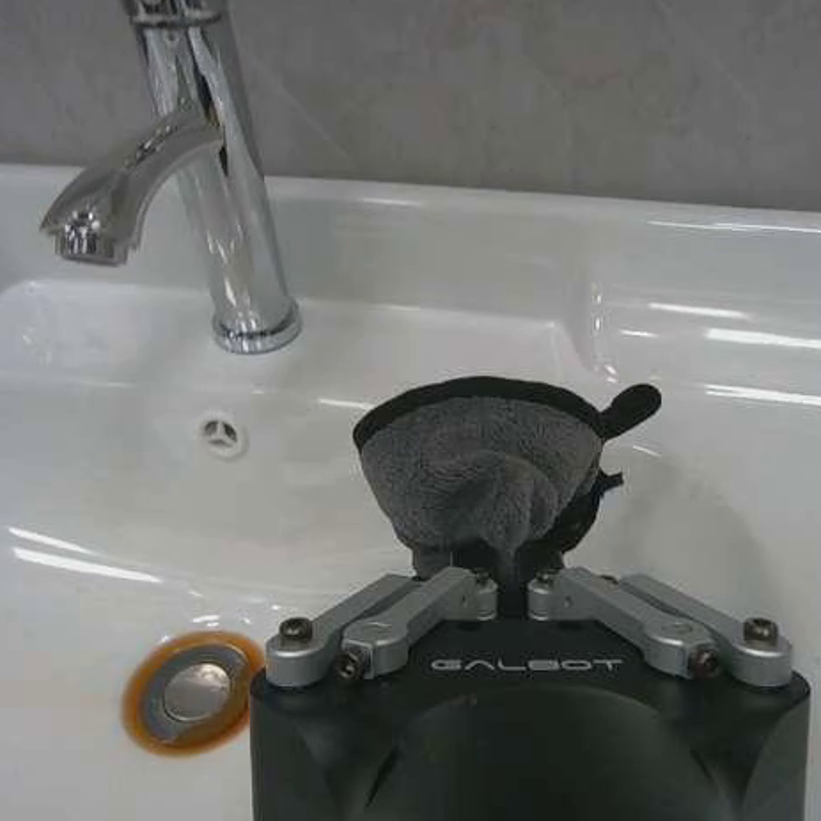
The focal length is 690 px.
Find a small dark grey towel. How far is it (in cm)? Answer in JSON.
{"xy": [479, 465], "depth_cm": 20.4}
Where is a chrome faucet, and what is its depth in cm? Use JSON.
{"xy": [203, 142], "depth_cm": 31.4}
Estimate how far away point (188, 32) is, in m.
0.285
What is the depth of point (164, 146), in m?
0.292
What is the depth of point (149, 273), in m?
0.437
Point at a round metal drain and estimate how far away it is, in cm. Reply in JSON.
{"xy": [187, 695], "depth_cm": 36.4}
